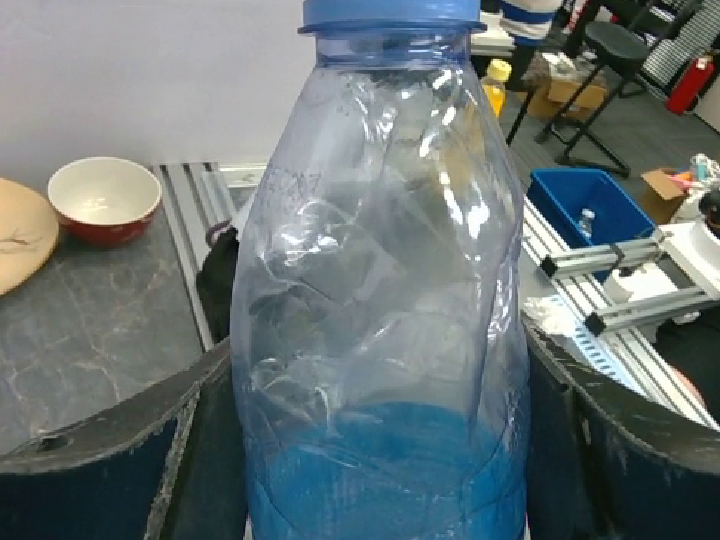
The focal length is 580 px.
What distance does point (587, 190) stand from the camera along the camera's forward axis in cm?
190.2

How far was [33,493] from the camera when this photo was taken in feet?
0.160

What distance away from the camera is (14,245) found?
0.644 metres

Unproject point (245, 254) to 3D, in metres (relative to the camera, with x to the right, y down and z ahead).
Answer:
(-0.020, -0.003, 0.104)

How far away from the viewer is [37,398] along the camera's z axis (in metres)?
0.547

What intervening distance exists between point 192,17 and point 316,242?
0.675m

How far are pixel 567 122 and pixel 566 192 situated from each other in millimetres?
1368

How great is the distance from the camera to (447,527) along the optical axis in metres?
0.098

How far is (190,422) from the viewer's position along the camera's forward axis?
86 millimetres

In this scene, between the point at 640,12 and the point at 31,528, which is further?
the point at 640,12

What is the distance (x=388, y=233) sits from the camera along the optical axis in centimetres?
9.4

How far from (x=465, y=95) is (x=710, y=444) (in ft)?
0.208

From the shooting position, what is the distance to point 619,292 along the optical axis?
86.0 cm

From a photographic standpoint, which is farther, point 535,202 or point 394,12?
point 535,202

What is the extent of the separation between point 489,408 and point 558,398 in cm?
1.3

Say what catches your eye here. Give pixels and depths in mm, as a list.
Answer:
- blue-tinted bottle (379, 264): 94 mm

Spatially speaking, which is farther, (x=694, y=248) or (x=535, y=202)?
(x=535, y=202)

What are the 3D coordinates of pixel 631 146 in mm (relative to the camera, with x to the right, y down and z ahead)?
(1528, -697, 3150)
